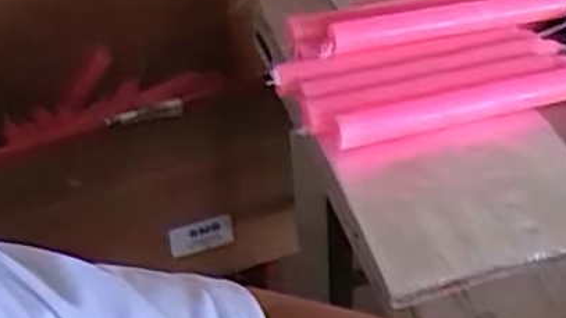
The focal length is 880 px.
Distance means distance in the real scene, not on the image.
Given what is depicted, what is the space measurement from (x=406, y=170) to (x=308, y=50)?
0.461ft

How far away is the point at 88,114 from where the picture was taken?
3.846 ft

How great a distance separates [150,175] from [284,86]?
0.472 meters

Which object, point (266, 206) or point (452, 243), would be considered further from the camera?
point (266, 206)

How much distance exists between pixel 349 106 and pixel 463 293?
0.564ft

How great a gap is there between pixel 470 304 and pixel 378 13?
0.265 metres

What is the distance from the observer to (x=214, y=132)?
1.010 m

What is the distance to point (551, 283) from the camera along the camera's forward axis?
0.484 metres

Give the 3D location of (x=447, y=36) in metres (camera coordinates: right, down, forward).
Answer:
(0.122, -0.091, 0.648)

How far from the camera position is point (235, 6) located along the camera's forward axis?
3.844 feet

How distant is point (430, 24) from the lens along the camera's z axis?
0.653m

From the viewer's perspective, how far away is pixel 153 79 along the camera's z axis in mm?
1147

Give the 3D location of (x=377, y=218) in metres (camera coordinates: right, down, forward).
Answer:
(0.057, 0.036, 0.532)

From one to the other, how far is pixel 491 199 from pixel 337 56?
6.70 inches

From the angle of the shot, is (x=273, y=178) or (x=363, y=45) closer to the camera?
(x=363, y=45)

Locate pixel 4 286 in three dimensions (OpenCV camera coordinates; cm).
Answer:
(-8.7, 4.0, 28.1)

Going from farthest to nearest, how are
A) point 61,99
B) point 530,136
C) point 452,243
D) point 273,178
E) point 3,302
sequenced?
point 61,99
point 273,178
point 530,136
point 452,243
point 3,302

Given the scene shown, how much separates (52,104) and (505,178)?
783 millimetres

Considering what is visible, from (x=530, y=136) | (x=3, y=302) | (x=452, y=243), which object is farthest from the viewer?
(x=530, y=136)

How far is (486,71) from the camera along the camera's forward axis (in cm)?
62.6

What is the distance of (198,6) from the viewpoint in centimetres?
117.1

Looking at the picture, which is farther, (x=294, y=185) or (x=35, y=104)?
(x=35, y=104)

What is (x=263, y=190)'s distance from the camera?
108.1cm
